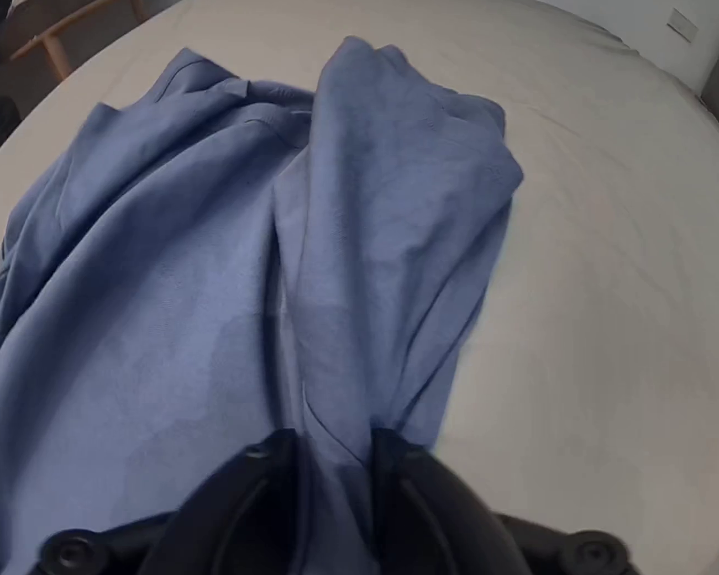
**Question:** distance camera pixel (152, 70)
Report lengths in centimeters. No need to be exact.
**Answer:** 25 cm

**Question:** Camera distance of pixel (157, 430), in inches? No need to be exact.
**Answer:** 4 in

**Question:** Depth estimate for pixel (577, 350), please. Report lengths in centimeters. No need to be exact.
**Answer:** 12 cm

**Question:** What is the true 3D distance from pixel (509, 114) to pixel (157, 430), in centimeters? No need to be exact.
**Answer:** 30 cm

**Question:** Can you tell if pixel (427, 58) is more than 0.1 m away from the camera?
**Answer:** yes

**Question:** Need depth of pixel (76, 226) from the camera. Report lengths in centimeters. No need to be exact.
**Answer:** 13 cm

